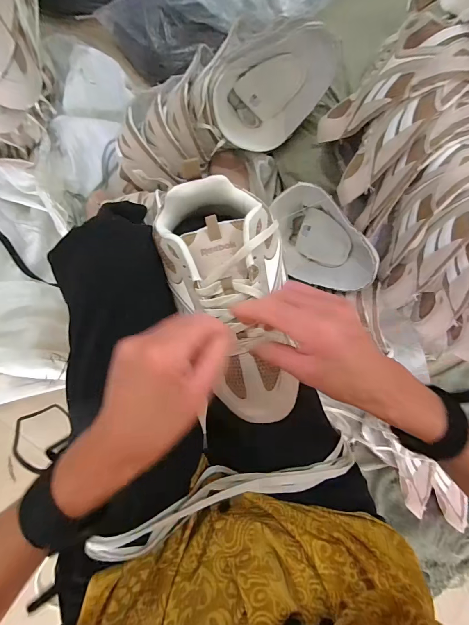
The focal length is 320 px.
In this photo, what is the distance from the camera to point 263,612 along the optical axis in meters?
0.241

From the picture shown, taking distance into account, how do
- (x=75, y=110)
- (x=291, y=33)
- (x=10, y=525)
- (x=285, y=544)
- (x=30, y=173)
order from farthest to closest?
1. (x=75, y=110)
2. (x=30, y=173)
3. (x=291, y=33)
4. (x=285, y=544)
5. (x=10, y=525)

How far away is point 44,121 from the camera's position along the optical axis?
0.650m

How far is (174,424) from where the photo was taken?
202mm

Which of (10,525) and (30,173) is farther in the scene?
(30,173)

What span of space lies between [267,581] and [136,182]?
0.655 m

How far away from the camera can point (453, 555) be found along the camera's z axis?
615mm

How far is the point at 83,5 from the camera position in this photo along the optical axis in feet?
2.298

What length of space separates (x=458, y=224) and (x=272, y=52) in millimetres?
391

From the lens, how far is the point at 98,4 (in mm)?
704

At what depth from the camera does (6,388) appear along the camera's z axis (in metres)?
0.568

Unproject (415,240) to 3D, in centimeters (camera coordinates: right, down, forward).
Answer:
(26.2, -10.4, 45.7)

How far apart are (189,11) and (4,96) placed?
44.0 cm

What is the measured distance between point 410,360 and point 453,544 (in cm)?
36.2

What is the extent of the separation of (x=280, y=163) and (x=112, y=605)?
721mm

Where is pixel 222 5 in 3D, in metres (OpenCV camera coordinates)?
(-0.025, -0.626, 0.644)

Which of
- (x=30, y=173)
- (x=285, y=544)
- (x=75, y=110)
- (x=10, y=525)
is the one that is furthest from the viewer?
(x=75, y=110)

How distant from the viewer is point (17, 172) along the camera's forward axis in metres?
0.615

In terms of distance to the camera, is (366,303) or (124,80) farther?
(124,80)

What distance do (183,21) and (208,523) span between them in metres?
0.893

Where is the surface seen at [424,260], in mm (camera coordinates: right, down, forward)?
(277, -75, 459)

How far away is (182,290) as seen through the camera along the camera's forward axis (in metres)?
0.319

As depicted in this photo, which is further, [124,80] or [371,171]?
[124,80]
